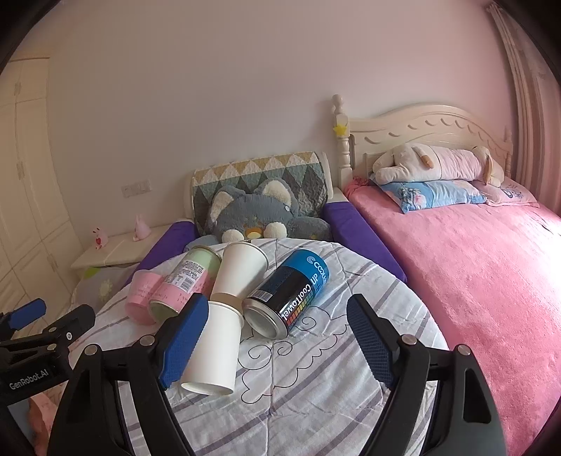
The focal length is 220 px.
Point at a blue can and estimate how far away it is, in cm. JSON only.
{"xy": [291, 293], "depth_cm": 23.2}
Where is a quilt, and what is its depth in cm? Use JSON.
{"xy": [316, 386], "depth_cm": 17.7}
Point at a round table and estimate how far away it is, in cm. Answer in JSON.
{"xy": [316, 403], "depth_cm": 16.0}
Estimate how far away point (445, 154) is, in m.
0.860
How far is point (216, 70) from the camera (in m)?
0.873
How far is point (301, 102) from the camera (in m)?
0.971
